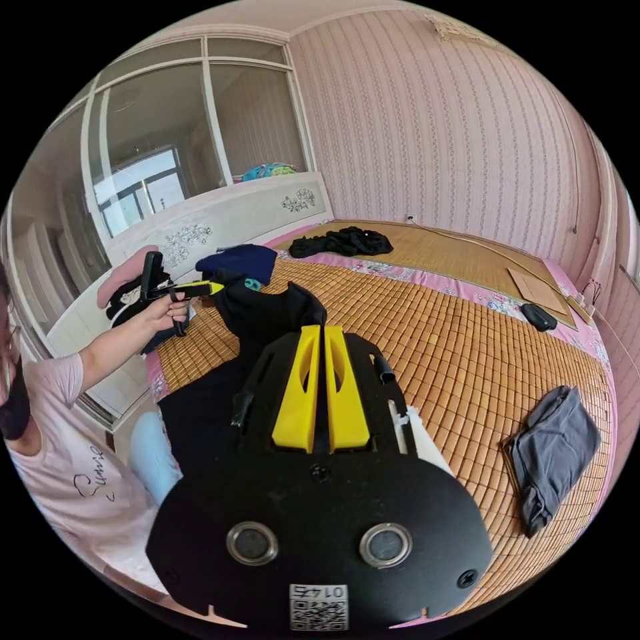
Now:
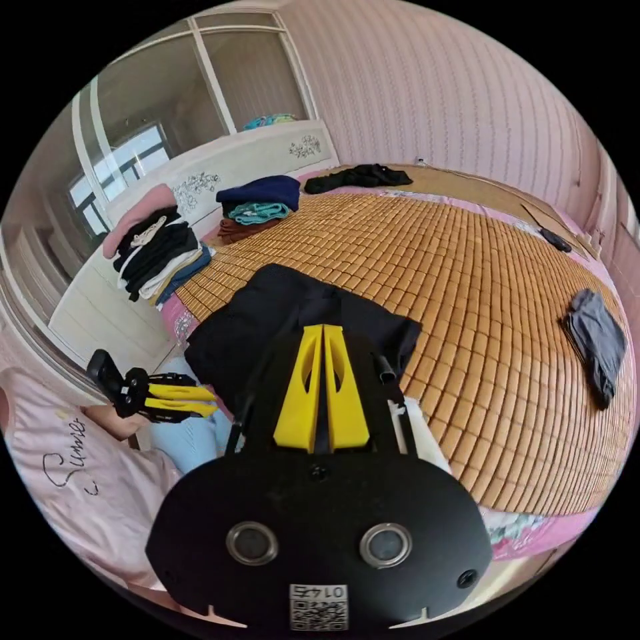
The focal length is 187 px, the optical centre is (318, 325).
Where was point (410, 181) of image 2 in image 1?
[390, 249]
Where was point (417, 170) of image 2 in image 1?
[403, 231]
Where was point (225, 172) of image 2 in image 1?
[218, 224]
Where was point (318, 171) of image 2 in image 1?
[310, 226]
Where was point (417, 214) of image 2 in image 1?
[378, 300]
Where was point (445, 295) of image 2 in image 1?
hidden
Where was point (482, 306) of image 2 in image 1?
hidden
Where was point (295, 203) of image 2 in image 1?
[267, 277]
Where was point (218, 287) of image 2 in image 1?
[188, 358]
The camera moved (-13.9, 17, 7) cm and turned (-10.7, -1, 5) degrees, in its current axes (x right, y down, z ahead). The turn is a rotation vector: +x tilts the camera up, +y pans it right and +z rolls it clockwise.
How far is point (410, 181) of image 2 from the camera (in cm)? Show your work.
In image 1: (390, 249)
Lens distortion: too large to triangulate
Depth by eye ≈ 79.3 cm
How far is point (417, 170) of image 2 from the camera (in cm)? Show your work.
In image 1: (403, 231)
Lens distortion: too large to triangulate
Depth by eye ≈ 99.7 cm
